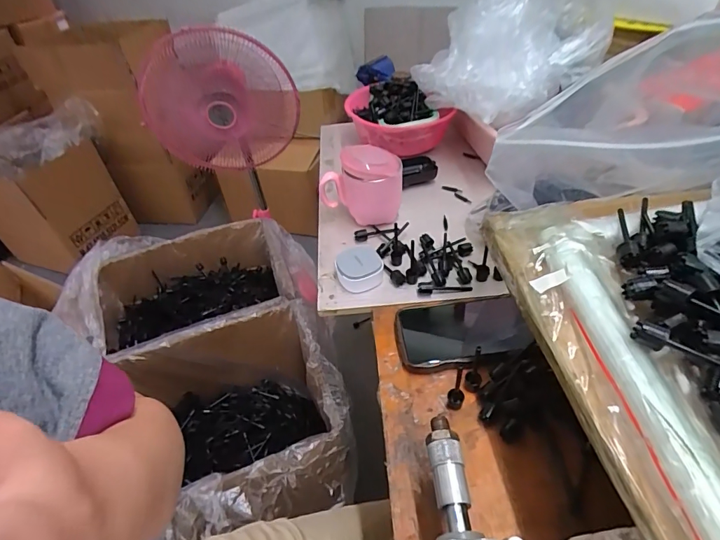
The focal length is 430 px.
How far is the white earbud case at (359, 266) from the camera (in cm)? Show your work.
Edge pixels: (335, 269), (383, 269)
Actual size ~ 5.9 cm
Apparent size = 383 - 335 = 48 px
Depth = focal length * actual size / apparent size = 430 * 5.9 / 48 = 52.9 cm
